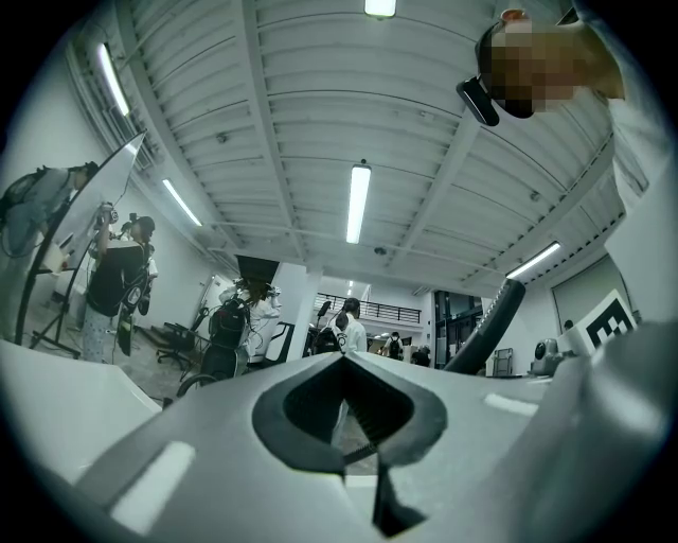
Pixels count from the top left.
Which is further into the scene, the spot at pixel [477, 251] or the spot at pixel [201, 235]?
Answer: spot at pixel [201, 235]
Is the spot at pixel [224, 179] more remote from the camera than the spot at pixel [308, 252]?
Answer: no
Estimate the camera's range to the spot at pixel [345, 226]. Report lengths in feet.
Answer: 8.1
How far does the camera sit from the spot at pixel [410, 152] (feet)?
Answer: 4.2
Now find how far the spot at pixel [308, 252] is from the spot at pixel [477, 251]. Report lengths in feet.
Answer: 10.7
